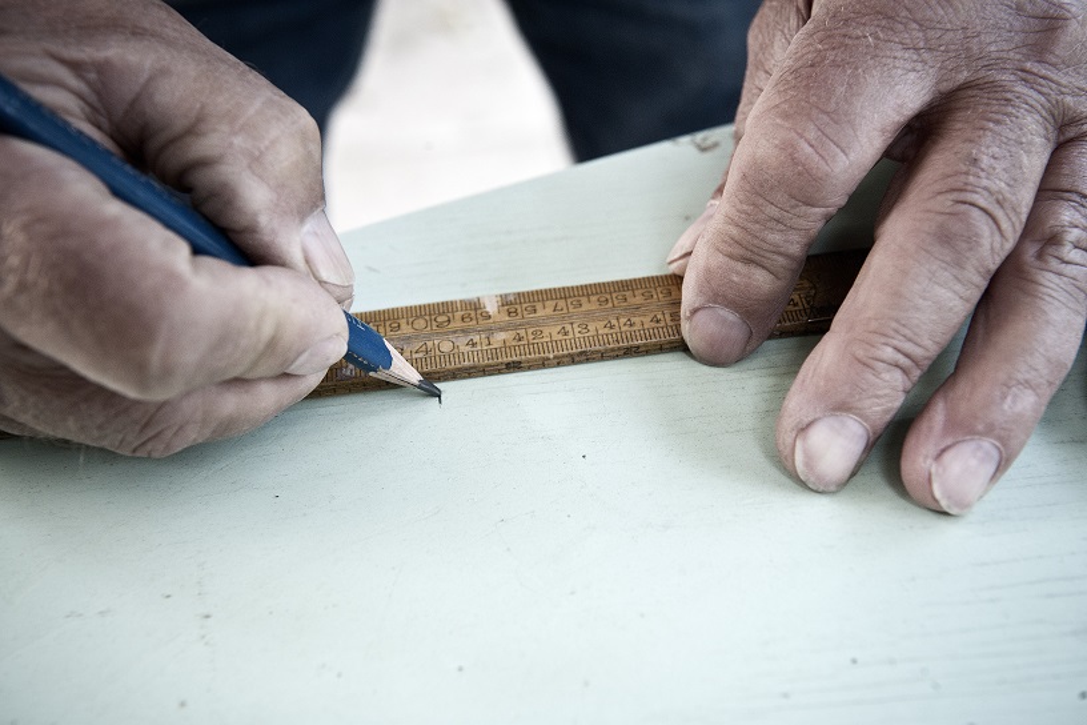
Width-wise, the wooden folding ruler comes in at 17 mm.
